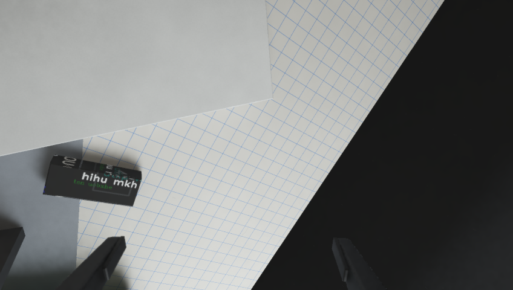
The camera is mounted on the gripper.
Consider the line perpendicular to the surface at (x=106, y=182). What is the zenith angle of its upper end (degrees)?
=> 0 deg
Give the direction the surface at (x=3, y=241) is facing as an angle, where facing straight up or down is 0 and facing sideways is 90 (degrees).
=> 90 deg
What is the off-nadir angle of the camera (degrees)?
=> 31 deg
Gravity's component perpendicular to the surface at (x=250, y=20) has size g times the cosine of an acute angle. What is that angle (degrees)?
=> 0 deg
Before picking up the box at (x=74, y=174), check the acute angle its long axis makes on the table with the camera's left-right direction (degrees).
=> 24 deg
